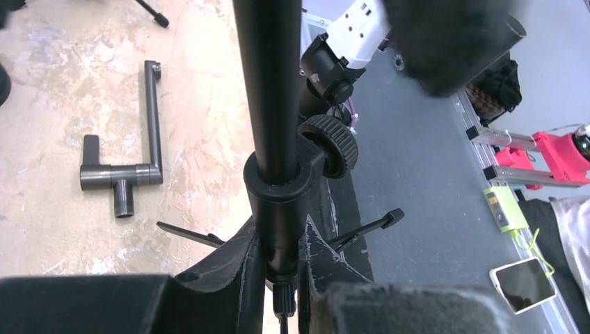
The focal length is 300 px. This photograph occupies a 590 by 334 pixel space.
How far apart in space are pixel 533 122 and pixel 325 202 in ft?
4.844

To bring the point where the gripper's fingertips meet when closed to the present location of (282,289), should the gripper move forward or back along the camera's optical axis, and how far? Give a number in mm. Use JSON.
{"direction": "back", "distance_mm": 18}

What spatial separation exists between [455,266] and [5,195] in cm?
64.5

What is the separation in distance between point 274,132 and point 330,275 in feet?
0.126

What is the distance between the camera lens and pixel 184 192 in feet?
1.282

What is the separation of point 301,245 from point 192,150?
1.186 ft

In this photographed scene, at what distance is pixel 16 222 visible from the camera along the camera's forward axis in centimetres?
30.3

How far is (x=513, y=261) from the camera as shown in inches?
24.01

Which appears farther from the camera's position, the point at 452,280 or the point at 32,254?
the point at 452,280

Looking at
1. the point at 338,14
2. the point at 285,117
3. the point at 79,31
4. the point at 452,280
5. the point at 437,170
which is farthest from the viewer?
the point at 338,14

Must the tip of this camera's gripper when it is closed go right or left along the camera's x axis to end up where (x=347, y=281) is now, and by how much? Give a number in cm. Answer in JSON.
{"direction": "right", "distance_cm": 1.9}

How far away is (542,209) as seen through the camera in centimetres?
83.1

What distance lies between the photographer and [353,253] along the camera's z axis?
450mm

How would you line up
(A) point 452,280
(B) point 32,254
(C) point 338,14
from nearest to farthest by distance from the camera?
(B) point 32,254, (A) point 452,280, (C) point 338,14

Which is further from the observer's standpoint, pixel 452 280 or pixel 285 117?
pixel 452 280

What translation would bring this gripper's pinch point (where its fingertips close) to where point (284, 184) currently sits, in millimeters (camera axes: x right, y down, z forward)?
(4, -20, -63)

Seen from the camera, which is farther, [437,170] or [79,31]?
[437,170]

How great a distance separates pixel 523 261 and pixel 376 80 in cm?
49.3

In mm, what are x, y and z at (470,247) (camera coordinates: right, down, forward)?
(331, 150, 574)

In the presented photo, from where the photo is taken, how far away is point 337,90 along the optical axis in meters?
0.432

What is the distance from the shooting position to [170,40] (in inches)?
19.49

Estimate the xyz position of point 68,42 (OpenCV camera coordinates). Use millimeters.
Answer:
(-324, -178, 415)

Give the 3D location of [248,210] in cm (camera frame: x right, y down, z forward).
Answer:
(-7.2, 5.7, 41.9)

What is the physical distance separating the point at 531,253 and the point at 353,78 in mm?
570

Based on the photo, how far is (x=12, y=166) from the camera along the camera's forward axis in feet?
1.058

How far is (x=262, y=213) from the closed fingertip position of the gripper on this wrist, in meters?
0.058

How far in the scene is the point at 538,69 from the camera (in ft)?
4.589
